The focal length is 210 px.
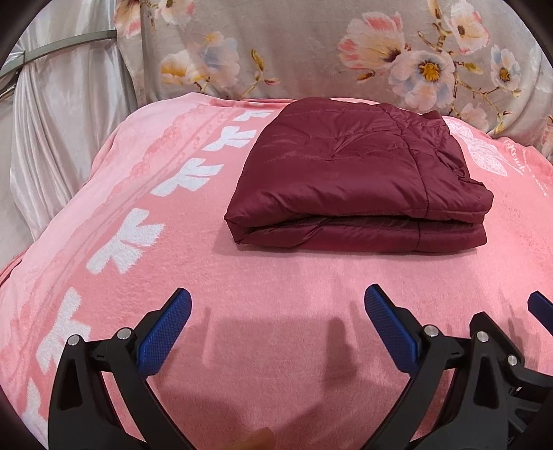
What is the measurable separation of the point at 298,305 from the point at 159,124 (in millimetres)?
530

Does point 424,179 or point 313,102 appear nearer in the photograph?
point 424,179

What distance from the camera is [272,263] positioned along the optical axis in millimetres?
175

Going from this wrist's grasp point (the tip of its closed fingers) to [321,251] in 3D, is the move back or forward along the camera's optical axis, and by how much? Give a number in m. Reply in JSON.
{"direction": "forward", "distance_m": 0.047}

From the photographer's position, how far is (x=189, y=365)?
114 millimetres

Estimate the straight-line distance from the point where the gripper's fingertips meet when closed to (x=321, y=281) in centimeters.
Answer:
4.5

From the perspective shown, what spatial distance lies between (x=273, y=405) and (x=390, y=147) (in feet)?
0.698

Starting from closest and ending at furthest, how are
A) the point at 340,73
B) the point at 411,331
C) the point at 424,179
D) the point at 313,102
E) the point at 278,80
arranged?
the point at 411,331, the point at 424,179, the point at 313,102, the point at 340,73, the point at 278,80

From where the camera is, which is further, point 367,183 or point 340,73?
point 340,73

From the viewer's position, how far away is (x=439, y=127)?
0.608 ft

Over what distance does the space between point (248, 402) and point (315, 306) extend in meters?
0.081

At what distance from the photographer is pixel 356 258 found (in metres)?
0.168

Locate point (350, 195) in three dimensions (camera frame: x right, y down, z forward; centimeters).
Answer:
(5.0, -2.0, 13.7)

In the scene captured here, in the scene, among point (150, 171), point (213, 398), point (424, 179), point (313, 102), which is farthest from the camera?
point (150, 171)

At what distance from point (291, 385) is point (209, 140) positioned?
460 millimetres

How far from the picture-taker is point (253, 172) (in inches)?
6.89

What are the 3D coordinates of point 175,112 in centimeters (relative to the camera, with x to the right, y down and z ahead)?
(-27.2, -30.5, 47.2)

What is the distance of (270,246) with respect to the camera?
0.177 metres

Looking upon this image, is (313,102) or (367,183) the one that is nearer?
(367,183)

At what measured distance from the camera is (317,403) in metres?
0.091

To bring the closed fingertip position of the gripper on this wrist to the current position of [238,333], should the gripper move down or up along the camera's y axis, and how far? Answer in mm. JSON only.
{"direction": "down", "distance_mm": 39}

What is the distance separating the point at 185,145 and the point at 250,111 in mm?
218

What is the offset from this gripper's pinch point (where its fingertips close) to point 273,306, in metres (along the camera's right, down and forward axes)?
(-0.002, 0.023, 0.015)

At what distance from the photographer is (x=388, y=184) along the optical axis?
132 mm

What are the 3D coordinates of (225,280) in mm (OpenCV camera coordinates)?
(-41, 45, 167)

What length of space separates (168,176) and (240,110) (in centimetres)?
31.7

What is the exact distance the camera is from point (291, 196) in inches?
5.82
